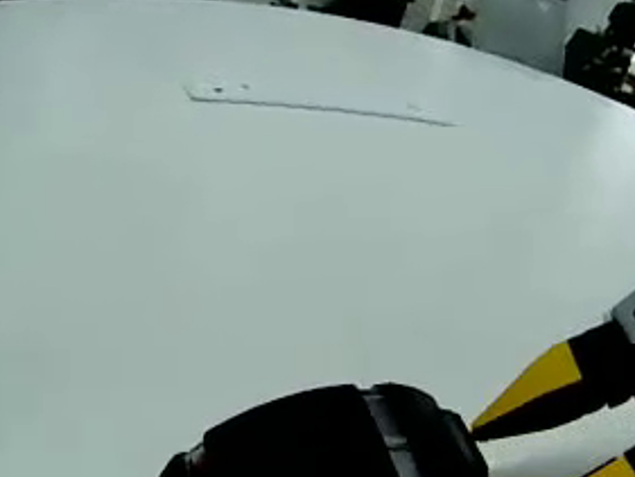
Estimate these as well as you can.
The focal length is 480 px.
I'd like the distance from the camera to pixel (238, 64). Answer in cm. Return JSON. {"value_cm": 53.7}
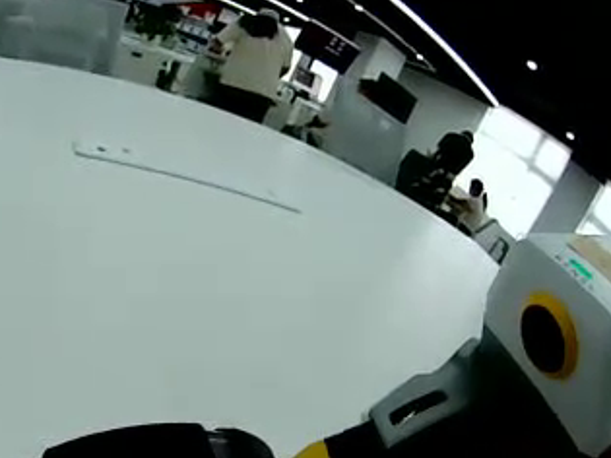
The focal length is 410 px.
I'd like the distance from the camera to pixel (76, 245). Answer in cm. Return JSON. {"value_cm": 24.5}
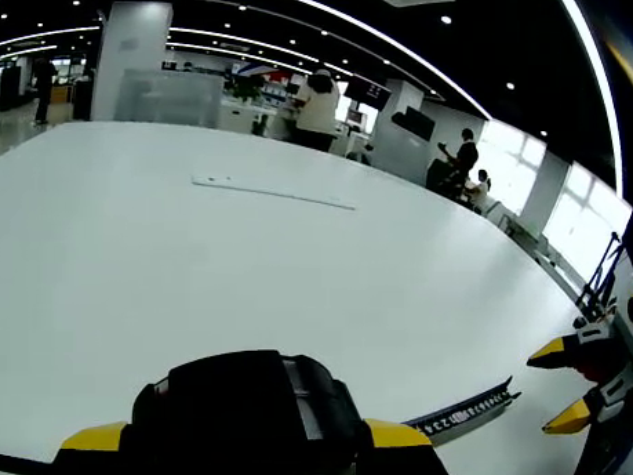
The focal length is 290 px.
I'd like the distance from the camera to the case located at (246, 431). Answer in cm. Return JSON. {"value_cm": 6.1}
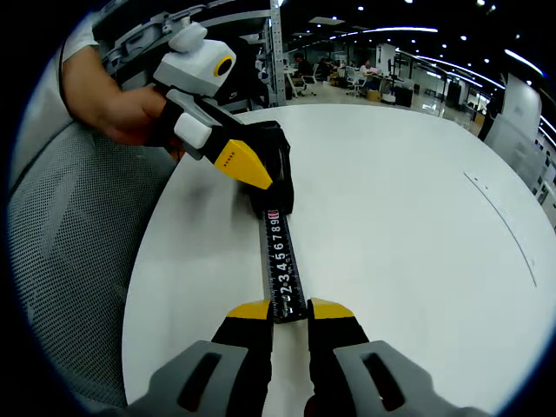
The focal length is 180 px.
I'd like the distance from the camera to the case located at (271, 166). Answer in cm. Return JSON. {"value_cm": 16.1}
